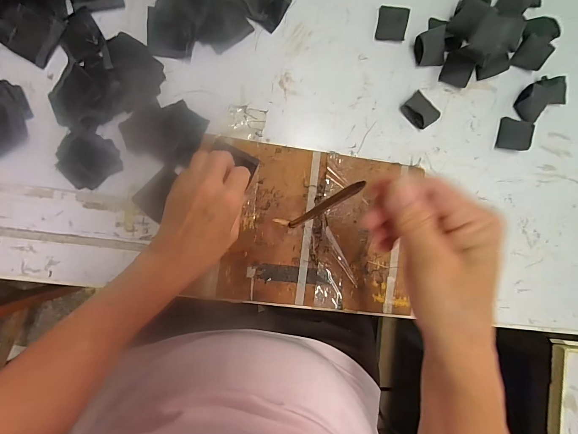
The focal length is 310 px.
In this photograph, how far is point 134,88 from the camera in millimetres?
337

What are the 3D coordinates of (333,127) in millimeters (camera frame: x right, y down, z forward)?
(54, -108, 378)

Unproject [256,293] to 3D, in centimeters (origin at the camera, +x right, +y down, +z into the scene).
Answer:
(-3.6, 8.5, 34.5)

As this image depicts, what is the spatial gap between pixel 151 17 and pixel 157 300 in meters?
0.306

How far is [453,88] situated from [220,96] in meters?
0.297

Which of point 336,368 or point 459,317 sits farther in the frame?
point 336,368

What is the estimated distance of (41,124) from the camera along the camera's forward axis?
1.094ft

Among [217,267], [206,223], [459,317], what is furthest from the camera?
[217,267]

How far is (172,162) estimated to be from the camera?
13.64 inches

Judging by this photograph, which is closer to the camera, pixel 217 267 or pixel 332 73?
pixel 217 267

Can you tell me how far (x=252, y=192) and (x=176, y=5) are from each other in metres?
0.219

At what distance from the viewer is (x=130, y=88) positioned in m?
0.336

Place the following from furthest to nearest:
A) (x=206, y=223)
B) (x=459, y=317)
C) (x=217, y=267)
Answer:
1. (x=217, y=267)
2. (x=206, y=223)
3. (x=459, y=317)

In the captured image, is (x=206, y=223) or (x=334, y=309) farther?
(x=334, y=309)

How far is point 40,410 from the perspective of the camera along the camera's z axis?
222mm

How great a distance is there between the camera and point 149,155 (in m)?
0.346

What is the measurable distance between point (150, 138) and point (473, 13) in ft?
1.293

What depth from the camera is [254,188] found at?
350 millimetres

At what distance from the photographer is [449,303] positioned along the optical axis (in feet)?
0.564

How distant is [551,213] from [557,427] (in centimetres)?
26.9

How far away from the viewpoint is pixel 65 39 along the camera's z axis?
0.334 m

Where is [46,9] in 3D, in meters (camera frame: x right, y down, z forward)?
(-0.261, -0.223, 0.334)

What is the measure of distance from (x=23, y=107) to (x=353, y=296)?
41.6 cm
